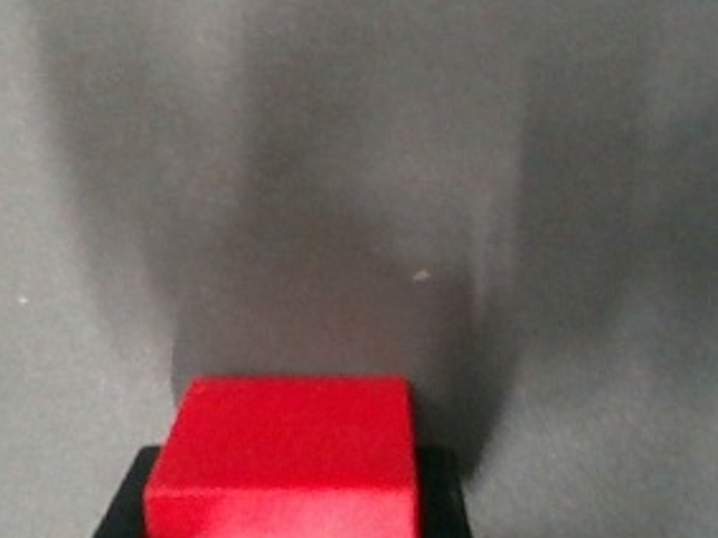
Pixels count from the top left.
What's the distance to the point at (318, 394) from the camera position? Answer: 15.3 centimetres
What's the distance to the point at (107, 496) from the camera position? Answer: 17.2 centimetres
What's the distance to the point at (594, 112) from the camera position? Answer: 13.9 centimetres
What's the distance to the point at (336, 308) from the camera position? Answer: 15.5 centimetres
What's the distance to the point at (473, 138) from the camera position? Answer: 14.2 centimetres
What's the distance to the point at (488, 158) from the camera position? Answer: 14.3 centimetres
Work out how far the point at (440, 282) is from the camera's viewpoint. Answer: 15.1 centimetres
